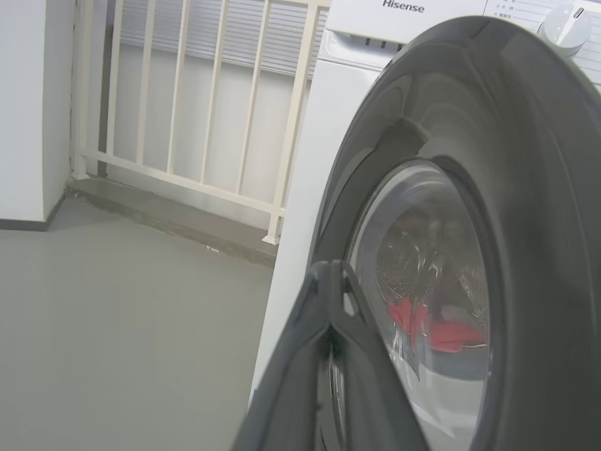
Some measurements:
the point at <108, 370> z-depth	0.78 meters
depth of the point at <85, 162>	1.48 meters
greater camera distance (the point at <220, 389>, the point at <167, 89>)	the point at <167, 89>
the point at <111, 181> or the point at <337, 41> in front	the point at <337, 41>
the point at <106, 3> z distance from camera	1.27 meters
